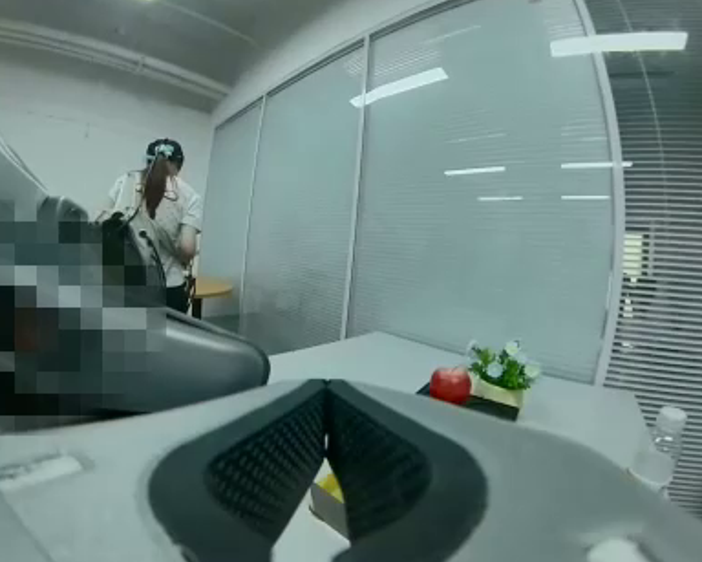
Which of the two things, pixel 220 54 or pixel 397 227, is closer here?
pixel 397 227

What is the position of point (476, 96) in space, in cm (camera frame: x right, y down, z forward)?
(54.7, -76.0, 96.6)

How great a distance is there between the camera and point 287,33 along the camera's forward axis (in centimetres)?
179.2

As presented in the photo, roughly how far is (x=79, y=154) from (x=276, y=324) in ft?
8.788

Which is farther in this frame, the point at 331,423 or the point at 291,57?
the point at 291,57

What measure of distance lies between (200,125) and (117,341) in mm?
3616

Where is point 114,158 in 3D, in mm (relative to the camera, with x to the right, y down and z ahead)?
(-2459, -1207, 2106)

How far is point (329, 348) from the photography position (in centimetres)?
101.3

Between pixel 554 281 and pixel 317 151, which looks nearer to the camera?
pixel 554 281

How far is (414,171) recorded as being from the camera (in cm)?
118.7

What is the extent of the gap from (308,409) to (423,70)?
59.53 inches

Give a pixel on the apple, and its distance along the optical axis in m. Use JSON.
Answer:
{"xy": [448, 381], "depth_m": 0.512}

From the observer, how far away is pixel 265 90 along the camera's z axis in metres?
1.919

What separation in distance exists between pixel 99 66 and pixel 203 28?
126.0cm

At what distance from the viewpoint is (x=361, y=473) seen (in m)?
0.091

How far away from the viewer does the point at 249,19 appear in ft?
6.665

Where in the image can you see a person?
[165,211]

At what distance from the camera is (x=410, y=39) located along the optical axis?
3.689 ft

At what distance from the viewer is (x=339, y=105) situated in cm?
146.1
